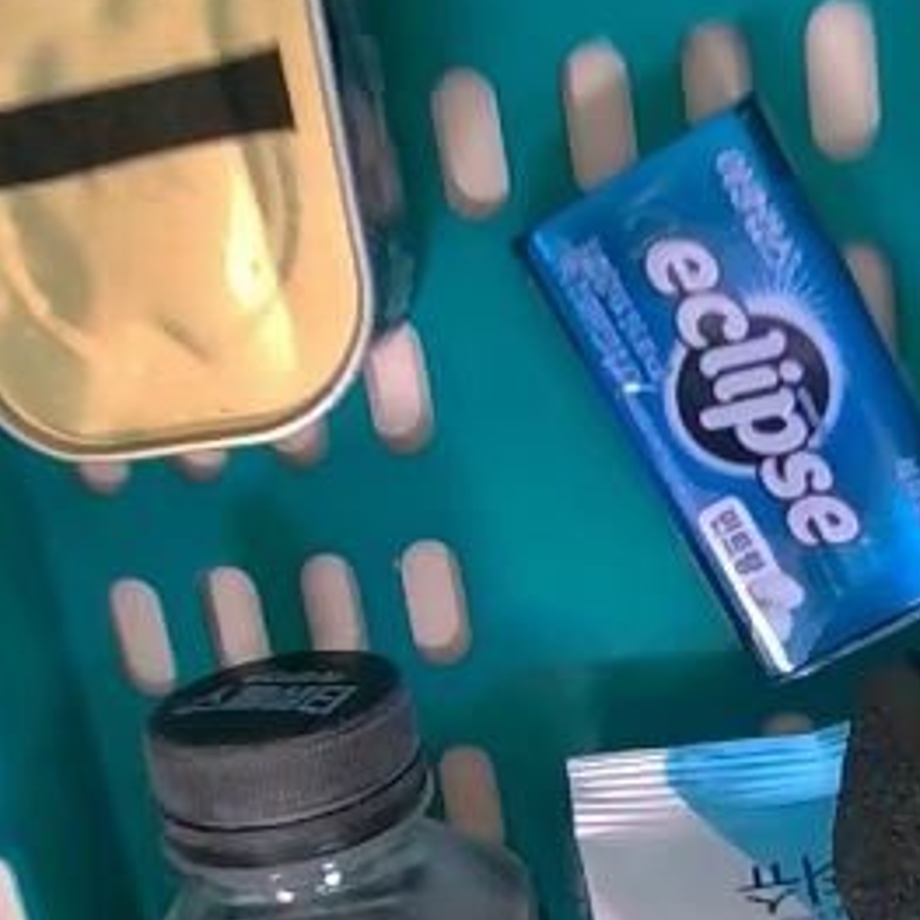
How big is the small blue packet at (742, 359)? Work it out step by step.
Actual size ≈ 7.5 cm
Opposite edges: (630, 168), (898, 623)
Size in pixels = √((898 - 630)² + (623 - 168)²) = 528 px
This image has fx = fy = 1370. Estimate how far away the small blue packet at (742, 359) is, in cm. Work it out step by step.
Distance from the camera = focal length · actual size / size in pixels = 1370 · 7.5 / 528 = 19.5 cm
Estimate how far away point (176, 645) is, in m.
0.241
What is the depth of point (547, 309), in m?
0.214
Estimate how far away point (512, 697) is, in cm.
23.4
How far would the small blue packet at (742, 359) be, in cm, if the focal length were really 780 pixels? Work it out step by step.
Distance from the camera = focal length · actual size / size in pixels = 780 · 7.5 / 528 = 11.1 cm
